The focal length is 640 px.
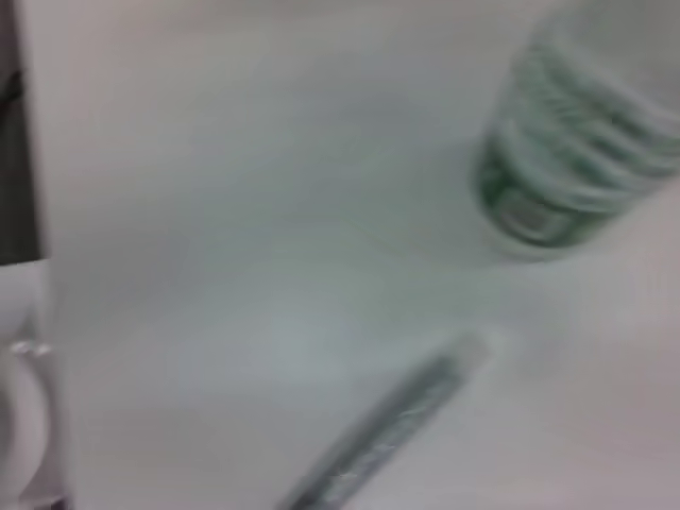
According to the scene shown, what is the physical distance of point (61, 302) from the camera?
0.292m

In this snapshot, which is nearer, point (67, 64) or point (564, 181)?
point (564, 181)

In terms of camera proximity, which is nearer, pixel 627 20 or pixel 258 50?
pixel 627 20

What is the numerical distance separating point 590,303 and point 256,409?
153 mm

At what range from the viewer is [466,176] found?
29.9cm

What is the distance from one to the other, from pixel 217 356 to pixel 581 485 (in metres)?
0.163

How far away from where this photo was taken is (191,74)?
1.031 feet

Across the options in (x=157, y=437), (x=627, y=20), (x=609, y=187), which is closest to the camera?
(x=627, y=20)

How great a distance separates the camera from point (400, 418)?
10.60 inches

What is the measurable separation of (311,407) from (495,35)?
197 mm

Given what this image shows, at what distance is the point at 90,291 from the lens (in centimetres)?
29.3

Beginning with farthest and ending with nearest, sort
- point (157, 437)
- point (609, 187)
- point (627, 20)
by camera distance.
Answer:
point (157, 437) > point (609, 187) > point (627, 20)

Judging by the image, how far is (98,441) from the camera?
0.915 feet

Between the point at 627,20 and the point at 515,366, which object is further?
the point at 515,366

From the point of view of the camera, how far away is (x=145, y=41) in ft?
1.046

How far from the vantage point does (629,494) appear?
0.266m

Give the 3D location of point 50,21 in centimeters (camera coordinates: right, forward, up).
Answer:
(-14.7, 32.2, 11.7)

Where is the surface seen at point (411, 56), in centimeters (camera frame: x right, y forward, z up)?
(3.1, 31.4, 9.7)

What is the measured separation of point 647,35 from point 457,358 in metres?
0.161

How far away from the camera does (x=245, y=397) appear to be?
0.919ft

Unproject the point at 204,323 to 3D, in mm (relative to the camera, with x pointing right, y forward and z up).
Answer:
(-64, 288, -30)

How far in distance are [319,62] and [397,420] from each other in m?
0.173

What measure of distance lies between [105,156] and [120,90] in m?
0.034
